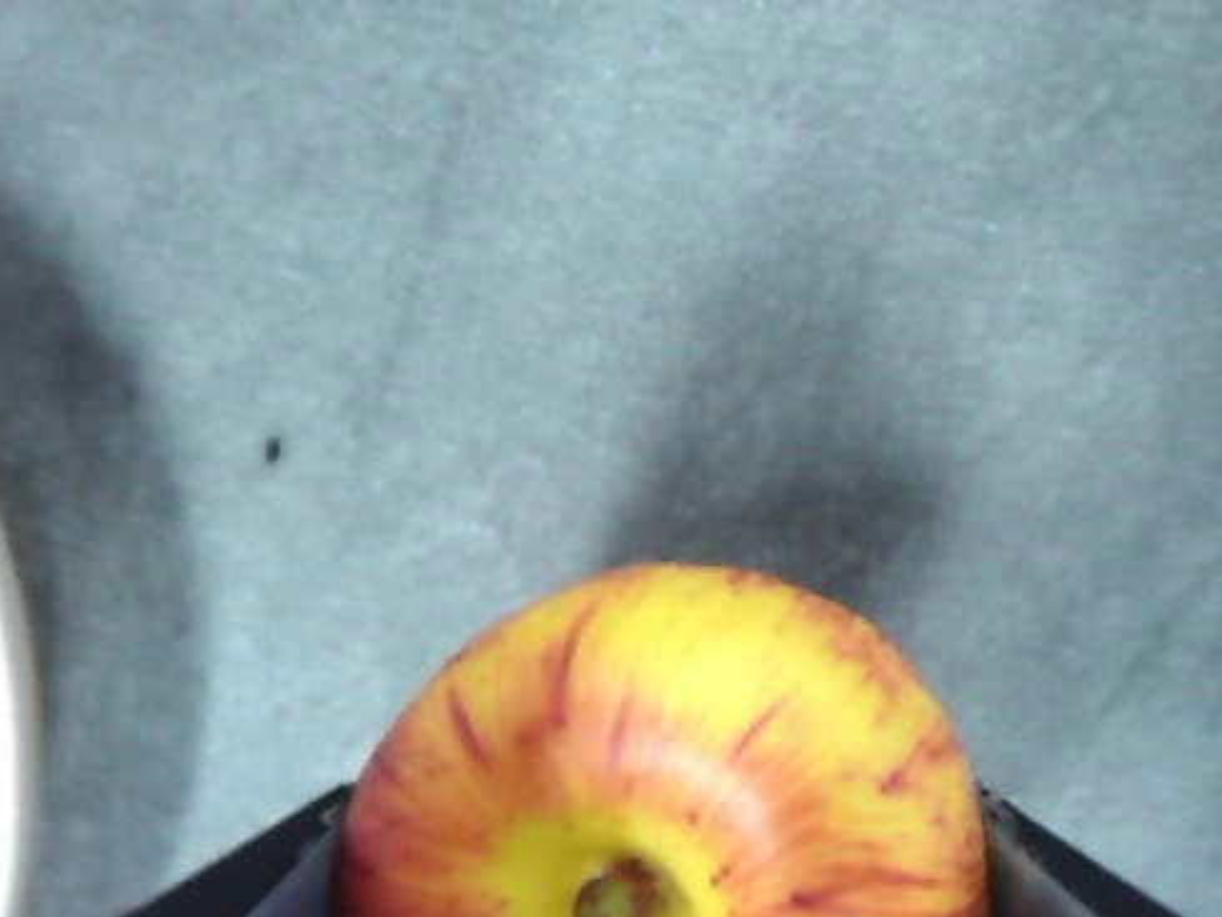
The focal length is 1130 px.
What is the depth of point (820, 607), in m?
0.12
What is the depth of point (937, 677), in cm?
16.8
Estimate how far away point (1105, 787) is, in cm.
16.7
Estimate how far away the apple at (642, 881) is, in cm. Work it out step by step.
Actual size: about 6.4 cm
Edge pixels: (339, 881), (985, 881)
Size in pixels = 985 - 339 = 646 px
Depth = focal length * actual size / size in pixels = 1130 * 6.4 / 646 = 11.2 cm
